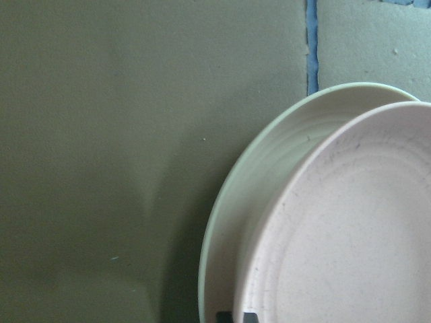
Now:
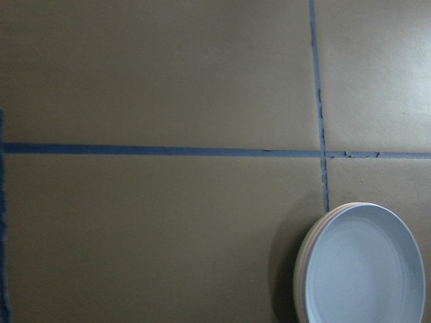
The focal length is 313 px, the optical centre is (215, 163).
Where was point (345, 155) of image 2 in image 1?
out of view
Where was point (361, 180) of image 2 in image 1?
[395, 51]
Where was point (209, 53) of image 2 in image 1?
out of view
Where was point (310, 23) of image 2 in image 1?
out of view
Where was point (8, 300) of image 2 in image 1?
out of view
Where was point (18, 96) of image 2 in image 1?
out of view
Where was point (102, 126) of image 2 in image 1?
out of view
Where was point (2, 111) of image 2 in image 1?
out of view
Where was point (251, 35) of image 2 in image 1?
out of view
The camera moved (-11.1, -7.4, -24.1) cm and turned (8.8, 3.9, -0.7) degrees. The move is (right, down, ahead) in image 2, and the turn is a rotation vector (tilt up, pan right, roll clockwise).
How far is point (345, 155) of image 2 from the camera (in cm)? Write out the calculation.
Match in image 1: out of view, so can't triangulate
Depth by eye ≈ 48.6 cm
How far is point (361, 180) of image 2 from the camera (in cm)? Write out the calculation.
Match in image 1: (395, 51)
Lens distortion: small
With the camera's turn undone = (395, 51) rotated by (-8.8, -3.9, 0.7) degrees = (362, 108)
Disparity in y = 108 − 180 = -72 px
Pixels from centre = 108 − 163 = -55 px
Depth = (focal length × move down − pixels from centre × move ahead) / disparity = (313 × (-7.4) − (-55) × (-24.1)) / (-72) = (-2316.2 − 1325.5) / (-72) = -3641.7 / (-72) = 50.6 cm
